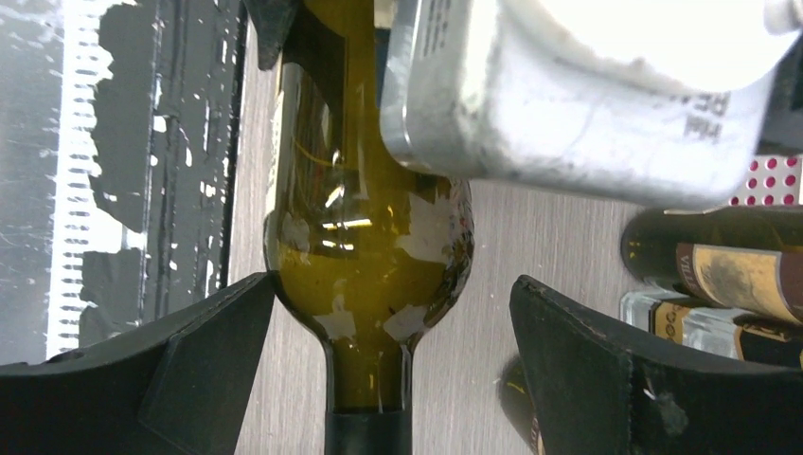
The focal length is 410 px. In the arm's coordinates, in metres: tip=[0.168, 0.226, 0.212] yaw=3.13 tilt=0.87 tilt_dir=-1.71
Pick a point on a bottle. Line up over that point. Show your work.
Bottle: pixel (369, 225)
Spot straight below the gripper: (388, 282)
Offset right in the image ≈ -0.009 m
Offset up in the image ≈ 0.021 m
Image right, in the arm's axes = (cos(yaw), sin(yaw)) = (cos(3.13), sin(3.13)) = (-1.000, 0.012)
Image up, in the arm's axes = (-sin(yaw), cos(yaw)) = (-0.012, -1.000)
Move = offset right × image right + offset up × image up = -0.009 × (-1.000, 0.012) + 0.021 × (-0.012, -1.000) = (0.009, -0.021) m
Target = tip + move = (0.168, 0.226) + (0.009, -0.021) = (0.177, 0.205) m
Length of the move = √(0.009² + (-0.021)²) = 0.023 m
Lined up before moving (within 0.02 m)? 0.023 ≥ 0.02, so no
